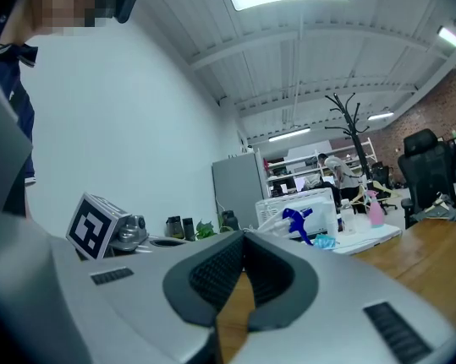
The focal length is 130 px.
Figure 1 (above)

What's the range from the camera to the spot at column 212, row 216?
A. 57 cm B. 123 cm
B.
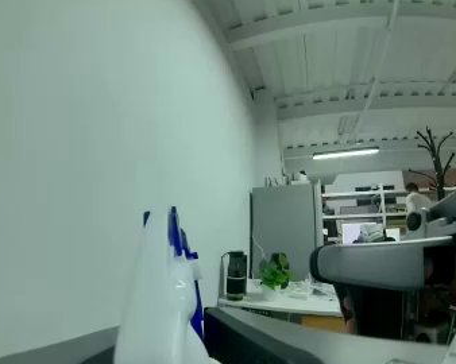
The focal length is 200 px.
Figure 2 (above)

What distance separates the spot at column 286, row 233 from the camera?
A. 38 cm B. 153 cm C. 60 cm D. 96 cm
B.
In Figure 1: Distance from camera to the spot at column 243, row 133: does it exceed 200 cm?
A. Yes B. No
A.
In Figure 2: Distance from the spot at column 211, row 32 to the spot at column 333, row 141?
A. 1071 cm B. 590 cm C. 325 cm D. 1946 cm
C.
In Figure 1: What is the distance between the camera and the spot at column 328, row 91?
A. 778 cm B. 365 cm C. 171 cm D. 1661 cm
C.
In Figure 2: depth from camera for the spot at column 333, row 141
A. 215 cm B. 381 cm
B.
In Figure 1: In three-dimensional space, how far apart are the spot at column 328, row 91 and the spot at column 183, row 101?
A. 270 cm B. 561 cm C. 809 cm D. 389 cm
A.
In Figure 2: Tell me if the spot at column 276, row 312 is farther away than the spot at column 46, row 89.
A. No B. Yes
B.
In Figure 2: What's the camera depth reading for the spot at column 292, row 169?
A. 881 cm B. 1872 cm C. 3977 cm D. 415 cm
D.
